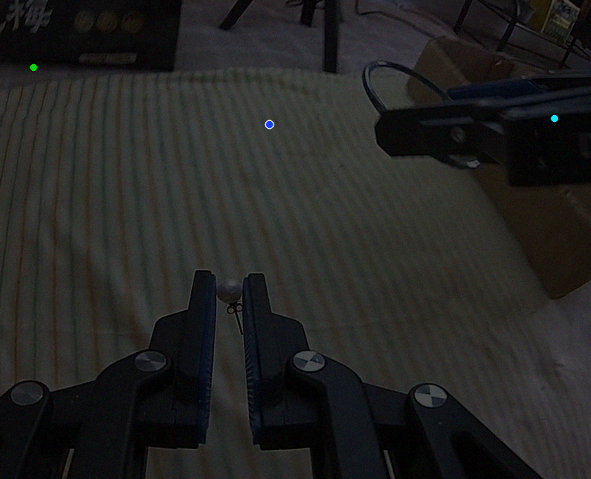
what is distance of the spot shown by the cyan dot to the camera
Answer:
Approx. 7.9 centimetres.
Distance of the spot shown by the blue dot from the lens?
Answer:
Approx. 27.4 centimetres.
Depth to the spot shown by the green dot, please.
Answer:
Approx. 24.4 centimetres.
